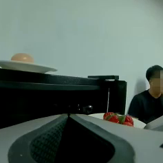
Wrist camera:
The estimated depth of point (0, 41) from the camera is 0.703 m.
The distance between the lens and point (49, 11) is 0.838 m.
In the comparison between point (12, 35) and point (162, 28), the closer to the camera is point (12, 35).
